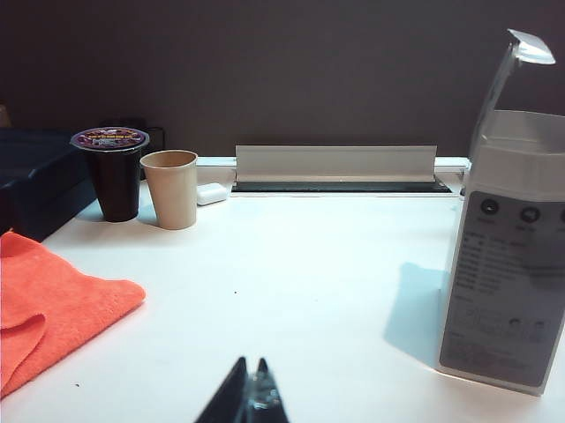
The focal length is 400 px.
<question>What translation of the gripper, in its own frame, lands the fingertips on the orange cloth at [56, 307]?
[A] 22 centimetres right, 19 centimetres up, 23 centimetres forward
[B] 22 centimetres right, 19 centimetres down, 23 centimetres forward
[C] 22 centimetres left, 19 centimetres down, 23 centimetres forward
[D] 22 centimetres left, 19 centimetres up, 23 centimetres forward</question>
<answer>C</answer>
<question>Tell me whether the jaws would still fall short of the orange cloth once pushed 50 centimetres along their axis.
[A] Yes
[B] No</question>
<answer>B</answer>
